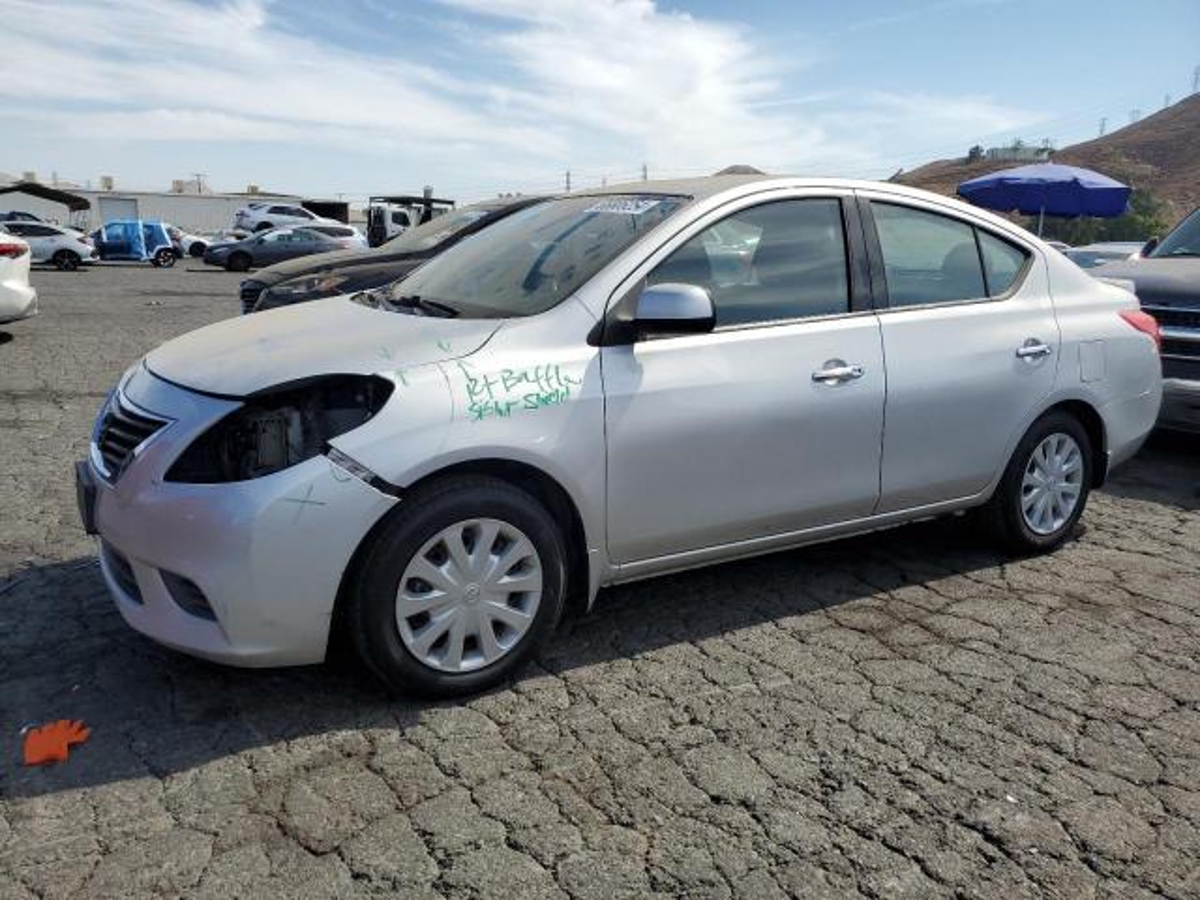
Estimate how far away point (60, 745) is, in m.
2.95
